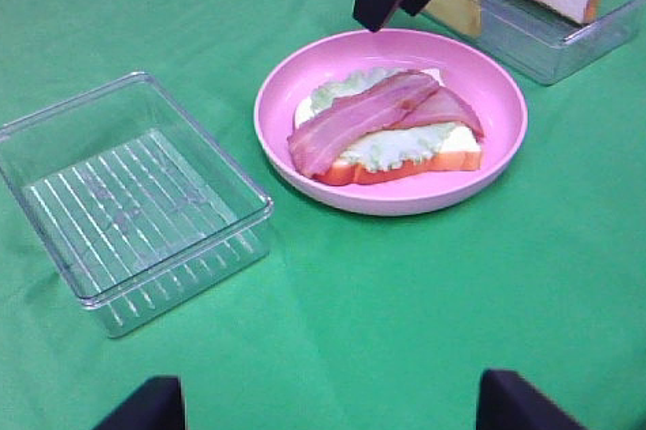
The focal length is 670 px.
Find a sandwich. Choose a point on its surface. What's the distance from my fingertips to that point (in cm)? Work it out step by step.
Where the fingertips would meet: at (325, 420), depth: about 12.1 cm
Sandwich: at (381, 124), depth: about 50.9 cm
Ahead = object depth - fingertip depth = 50.9 - 12.1 = 38.8 cm
Right of the fingertips: about 4.2 cm
Down from the fingertips: about -12.2 cm
Straight-line distance = sqrt(ahead^2 + right^2 + down^2) = sqrt(38.8^2 + 4.2^2 + (-12.2)^2) = 40.9 cm
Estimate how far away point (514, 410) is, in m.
0.100
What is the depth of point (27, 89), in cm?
60.5
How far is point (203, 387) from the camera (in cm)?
40.5
